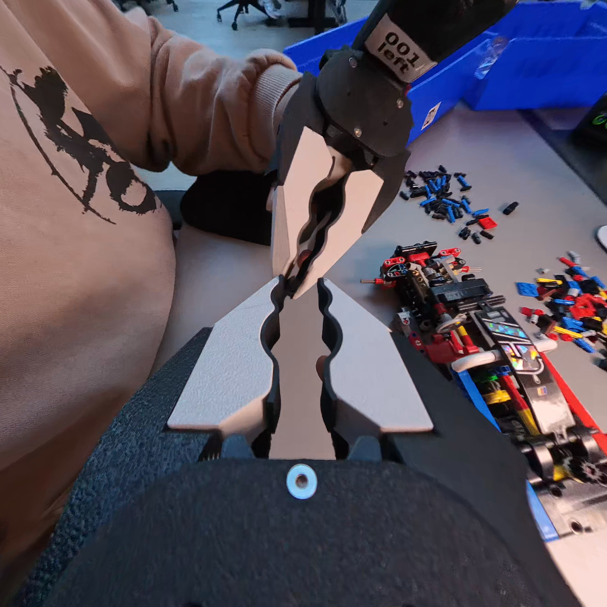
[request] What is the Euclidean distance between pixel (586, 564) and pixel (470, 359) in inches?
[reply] 6.0 in.
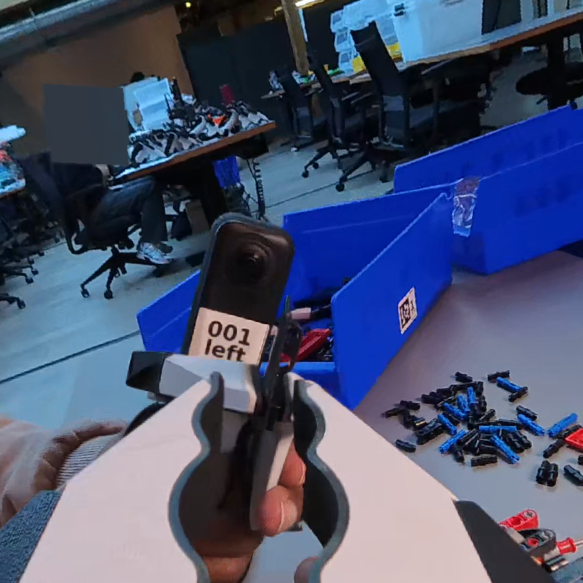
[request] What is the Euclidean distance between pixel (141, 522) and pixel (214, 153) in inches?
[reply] 122.1 in.
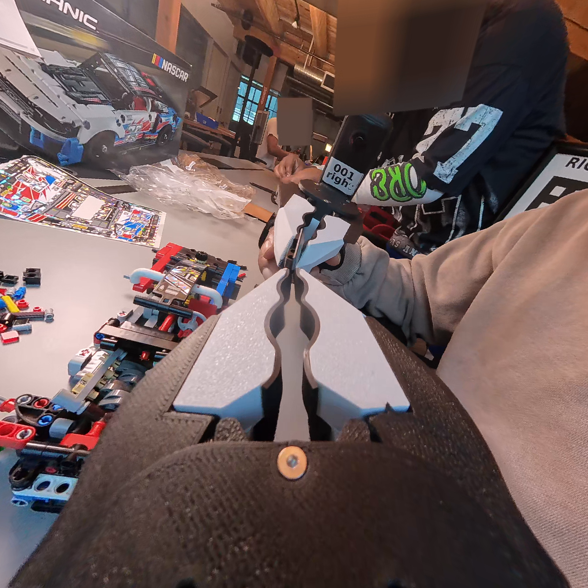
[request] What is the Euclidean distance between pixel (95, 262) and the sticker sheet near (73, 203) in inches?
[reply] 6.2 in.
